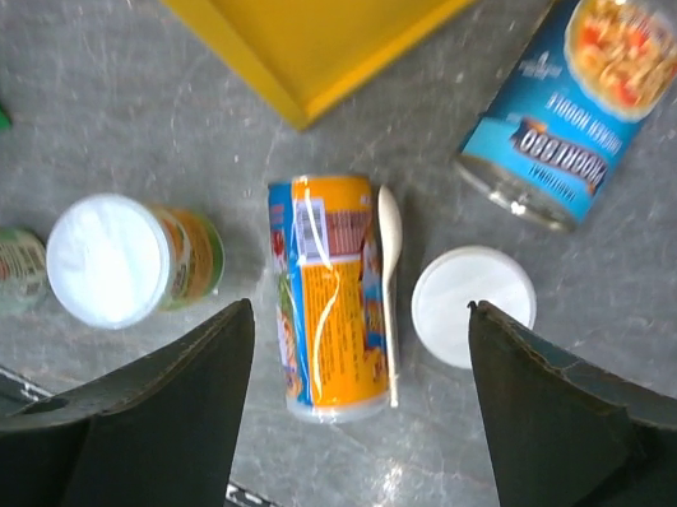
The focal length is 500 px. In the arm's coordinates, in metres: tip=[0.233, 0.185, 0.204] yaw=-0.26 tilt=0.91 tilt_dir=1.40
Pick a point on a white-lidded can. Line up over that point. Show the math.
White-lidded can: pixel (1, 260)
Where the gripper would land: (391, 291)
Error right in the picture ≈ -0.259 m
Error up in the picture ≈ 0.019 m
Picture right, in the arm's axes = (cos(yaw), sin(yaw)) = (cos(-0.26), sin(-0.26)) = (0.966, -0.257)
Picture up, in the arm's axes = (-sin(yaw), cos(yaw)) = (0.257, 0.966)
Move = error right · picture right + error up · picture up = -0.259 · (0.966, -0.257) + 0.019 · (0.257, 0.966) = (-0.245, 0.085) m
Goal = tip + move = (0.233, 0.185) + (-0.245, 0.085) = (-0.012, 0.270) m
Distance to move = √((-0.245)² + 0.085²) = 0.259 m
Lined up already (within 0.02 m)? 0.259 ≥ 0.02, so no
